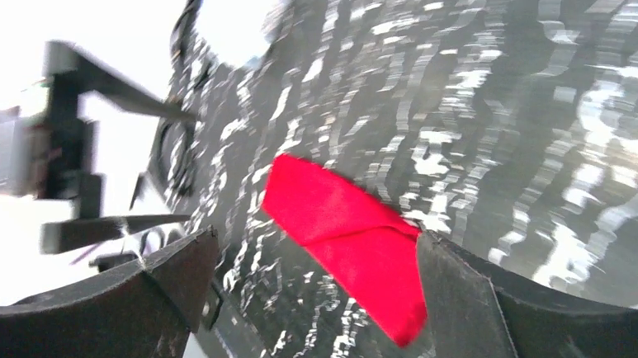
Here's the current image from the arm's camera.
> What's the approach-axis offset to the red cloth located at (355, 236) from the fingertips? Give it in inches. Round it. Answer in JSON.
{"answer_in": 4}
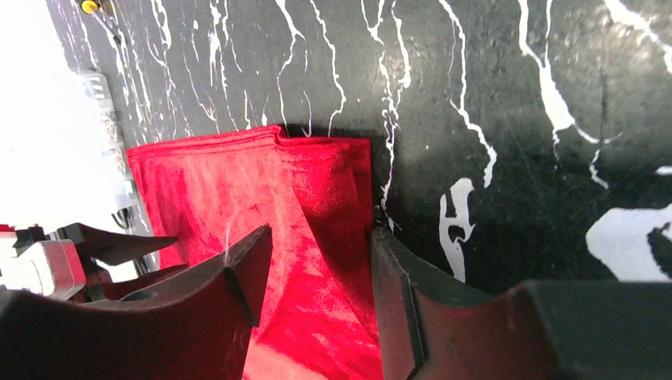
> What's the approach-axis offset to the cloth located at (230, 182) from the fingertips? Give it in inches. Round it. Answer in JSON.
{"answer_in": 3}
